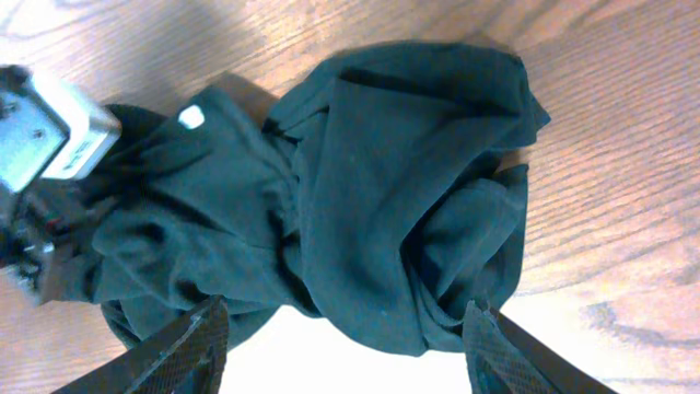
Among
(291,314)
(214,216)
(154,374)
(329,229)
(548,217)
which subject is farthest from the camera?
(291,314)

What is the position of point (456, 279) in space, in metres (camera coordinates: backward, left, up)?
(-0.218, -0.068, -0.052)

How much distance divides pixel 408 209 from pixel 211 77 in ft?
0.743

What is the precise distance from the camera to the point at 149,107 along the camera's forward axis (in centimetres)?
34.3

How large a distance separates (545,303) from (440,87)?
166 mm

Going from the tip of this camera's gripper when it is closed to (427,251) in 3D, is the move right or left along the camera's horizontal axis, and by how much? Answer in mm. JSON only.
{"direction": "right", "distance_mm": 50}

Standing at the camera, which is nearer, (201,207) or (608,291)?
(608,291)

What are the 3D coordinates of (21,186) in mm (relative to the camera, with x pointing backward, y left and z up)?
(-180, 167, 4)

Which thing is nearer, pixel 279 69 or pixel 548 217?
pixel 548 217

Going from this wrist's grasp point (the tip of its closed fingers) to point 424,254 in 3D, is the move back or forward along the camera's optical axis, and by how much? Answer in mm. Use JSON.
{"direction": "forward", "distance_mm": 126}

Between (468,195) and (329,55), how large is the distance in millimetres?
163

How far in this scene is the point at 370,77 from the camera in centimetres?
26.3

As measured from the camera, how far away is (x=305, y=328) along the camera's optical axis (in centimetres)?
29.0

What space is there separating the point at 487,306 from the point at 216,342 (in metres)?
0.067

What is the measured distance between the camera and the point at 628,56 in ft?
0.760

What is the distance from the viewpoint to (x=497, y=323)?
0.077m

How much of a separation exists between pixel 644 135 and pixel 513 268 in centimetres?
12.1

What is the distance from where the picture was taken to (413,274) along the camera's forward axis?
0.212 metres

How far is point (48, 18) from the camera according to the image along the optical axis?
0.385 meters

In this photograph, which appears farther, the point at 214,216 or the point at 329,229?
the point at 214,216

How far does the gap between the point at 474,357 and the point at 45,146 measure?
0.207 metres

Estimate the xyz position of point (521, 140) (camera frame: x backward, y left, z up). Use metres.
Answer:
(-0.233, -0.115, 0.036)

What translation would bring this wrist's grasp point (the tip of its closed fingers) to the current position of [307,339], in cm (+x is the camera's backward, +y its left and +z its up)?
(-19.5, 3.2, -8.3)

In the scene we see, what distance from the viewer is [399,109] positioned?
236mm

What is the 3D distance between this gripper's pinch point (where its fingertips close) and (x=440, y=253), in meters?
0.135

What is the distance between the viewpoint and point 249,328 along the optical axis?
0.960 feet

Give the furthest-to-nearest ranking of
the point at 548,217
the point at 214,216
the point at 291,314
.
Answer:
the point at 291,314
the point at 214,216
the point at 548,217
